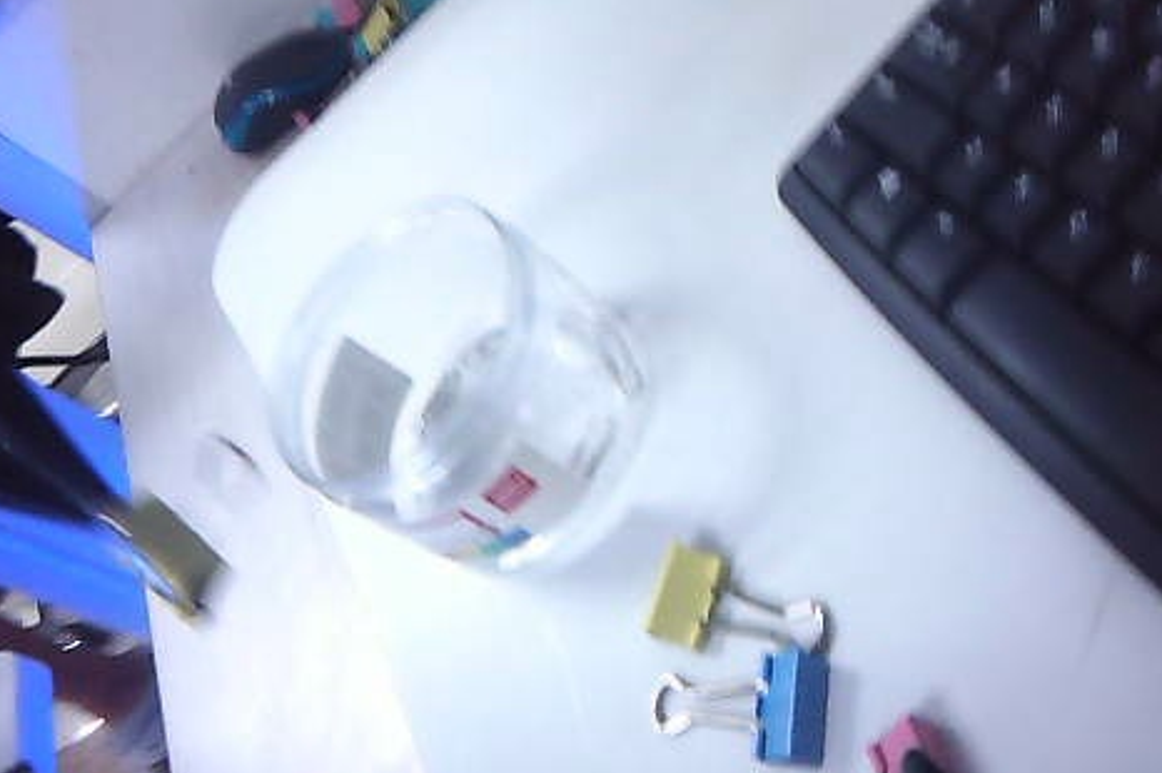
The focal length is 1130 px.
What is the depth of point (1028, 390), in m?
0.266
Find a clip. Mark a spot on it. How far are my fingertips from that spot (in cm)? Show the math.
Where the fingertips would meet: at (479, 771), depth ≈ 9.6 cm
Clip: at (689, 589), depth ≈ 30.9 cm
Forward = object depth - fingertip depth = 30.9 - 9.6 = 21.3 cm
Right of the fingertips ≈ 3.7 cm
Down from the fingertips ≈ 3.4 cm
Straight-line distance = √(forward² + right² + down²) = √(21.3² + 3.7² + 3.4²) = 21.9 cm
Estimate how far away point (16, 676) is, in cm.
57.5
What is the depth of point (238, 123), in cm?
68.1
